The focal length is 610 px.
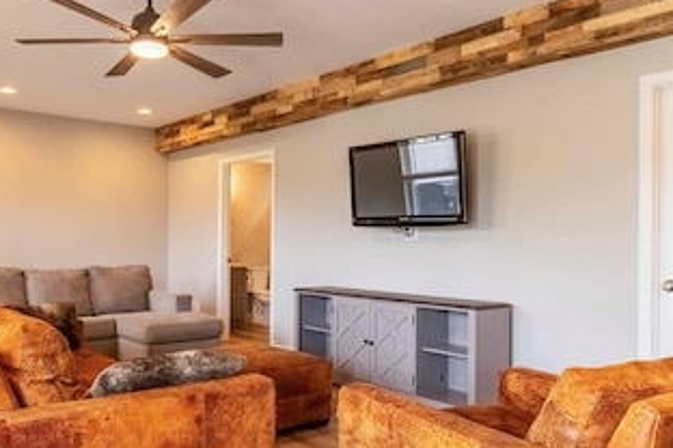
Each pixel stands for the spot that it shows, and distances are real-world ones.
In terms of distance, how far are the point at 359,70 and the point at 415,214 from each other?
1292 millimetres

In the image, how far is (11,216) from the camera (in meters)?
6.30

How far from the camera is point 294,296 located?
18.5ft

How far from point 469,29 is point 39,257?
5.07 metres

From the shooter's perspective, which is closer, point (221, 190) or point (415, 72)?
point (415, 72)

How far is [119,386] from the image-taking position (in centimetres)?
218

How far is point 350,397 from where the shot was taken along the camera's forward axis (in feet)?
7.74

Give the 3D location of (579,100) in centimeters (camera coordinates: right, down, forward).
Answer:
(144, -75, 403)

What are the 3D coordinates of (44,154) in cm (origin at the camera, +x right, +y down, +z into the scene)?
(-333, -80, 656)

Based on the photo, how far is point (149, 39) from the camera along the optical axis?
125 inches

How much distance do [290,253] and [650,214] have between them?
3.15 metres

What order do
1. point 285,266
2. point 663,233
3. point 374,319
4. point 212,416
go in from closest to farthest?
point 212,416 → point 663,233 → point 374,319 → point 285,266

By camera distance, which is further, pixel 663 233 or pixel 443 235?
pixel 443 235

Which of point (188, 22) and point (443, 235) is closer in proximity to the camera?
point (188, 22)

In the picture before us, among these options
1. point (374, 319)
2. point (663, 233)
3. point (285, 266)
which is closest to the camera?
point (663, 233)

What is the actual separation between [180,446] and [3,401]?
66 cm

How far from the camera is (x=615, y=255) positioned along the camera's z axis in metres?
3.84

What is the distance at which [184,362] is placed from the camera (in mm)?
2409

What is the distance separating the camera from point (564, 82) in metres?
4.10

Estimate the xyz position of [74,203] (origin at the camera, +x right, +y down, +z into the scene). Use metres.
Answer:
(-3.09, -0.24, 6.81)

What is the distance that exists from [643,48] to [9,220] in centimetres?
594

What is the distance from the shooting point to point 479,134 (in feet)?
14.8

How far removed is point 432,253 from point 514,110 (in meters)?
1.17
